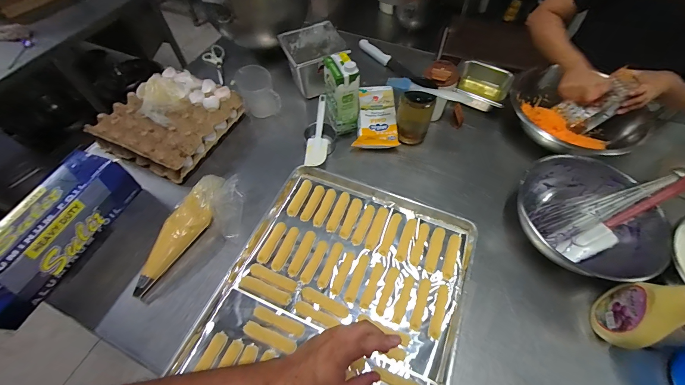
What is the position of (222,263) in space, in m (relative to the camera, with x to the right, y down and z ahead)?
(-0.260, 0.153, 0.646)

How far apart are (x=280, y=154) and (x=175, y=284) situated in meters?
0.420

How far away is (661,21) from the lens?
682 millimetres

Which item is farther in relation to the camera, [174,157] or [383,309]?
[174,157]

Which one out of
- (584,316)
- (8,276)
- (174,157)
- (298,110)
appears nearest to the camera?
(8,276)

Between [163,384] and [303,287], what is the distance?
0.930 feet

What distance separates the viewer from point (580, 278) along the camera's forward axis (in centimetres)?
63.2

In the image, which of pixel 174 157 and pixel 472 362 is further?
pixel 174 157

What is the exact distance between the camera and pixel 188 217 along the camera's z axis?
637 mm

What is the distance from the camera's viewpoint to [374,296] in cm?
60.2

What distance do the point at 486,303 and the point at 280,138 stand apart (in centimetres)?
67.3

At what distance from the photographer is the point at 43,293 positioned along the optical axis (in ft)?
1.911

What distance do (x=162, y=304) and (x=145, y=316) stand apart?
0.110 feet

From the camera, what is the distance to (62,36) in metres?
1.118

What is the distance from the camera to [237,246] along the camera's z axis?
66.1cm

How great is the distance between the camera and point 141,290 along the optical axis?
1.954 ft

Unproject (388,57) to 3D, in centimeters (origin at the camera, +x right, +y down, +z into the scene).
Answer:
(15.8, -45.9, 101.0)

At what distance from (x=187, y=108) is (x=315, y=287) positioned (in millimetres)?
581

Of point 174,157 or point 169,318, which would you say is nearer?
point 169,318

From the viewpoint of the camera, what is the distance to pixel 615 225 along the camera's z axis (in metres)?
0.647

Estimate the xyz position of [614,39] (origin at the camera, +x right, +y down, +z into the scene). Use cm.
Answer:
(69.7, -39.3, 76.3)

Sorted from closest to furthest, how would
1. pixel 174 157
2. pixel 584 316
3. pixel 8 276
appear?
pixel 8 276
pixel 584 316
pixel 174 157

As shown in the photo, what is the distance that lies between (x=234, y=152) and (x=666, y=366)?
3.322 ft
